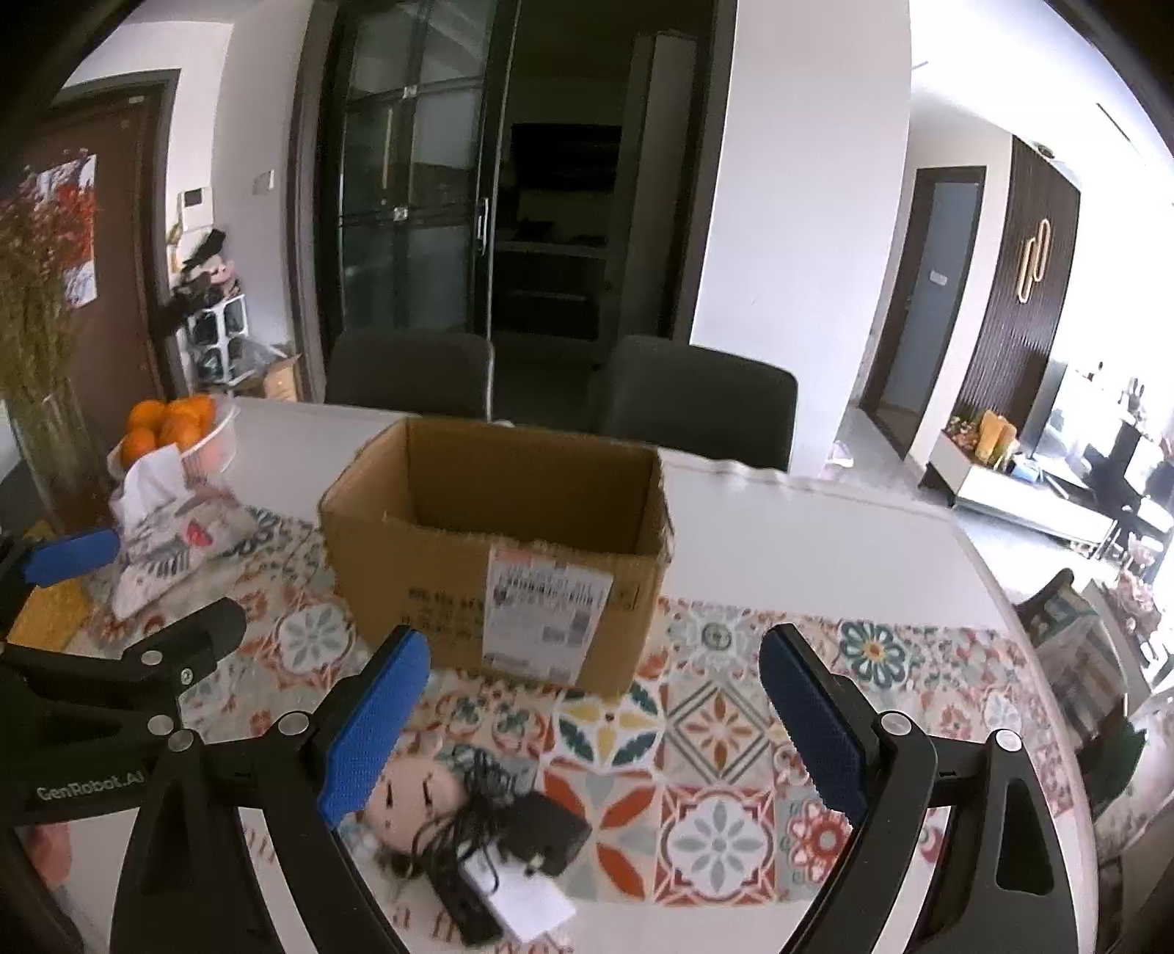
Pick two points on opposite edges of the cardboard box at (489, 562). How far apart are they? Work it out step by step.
Physical span ≈ 20.3 cm
Edge pixels: (471, 668), (513, 428)
Span in the image = √((513 − 471)² + (668 − 428)²) = 244 px
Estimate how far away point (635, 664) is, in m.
0.313
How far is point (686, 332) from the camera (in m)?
1.348
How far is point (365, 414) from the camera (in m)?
0.699
